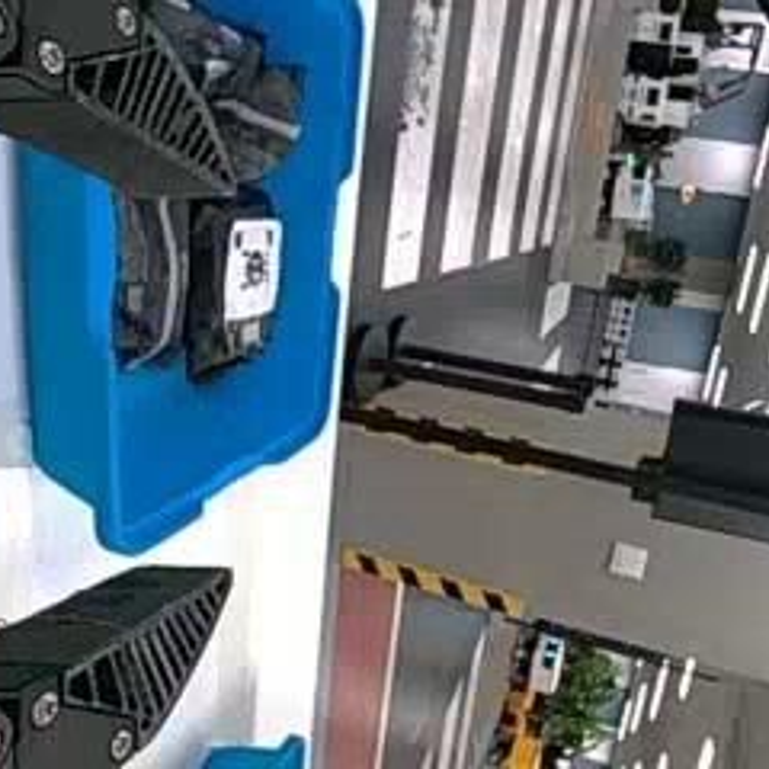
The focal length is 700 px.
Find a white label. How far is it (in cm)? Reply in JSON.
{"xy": [257, 232], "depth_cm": 46.4}
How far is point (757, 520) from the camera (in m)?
1.785
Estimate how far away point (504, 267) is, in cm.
493.5
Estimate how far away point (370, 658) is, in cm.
367.5
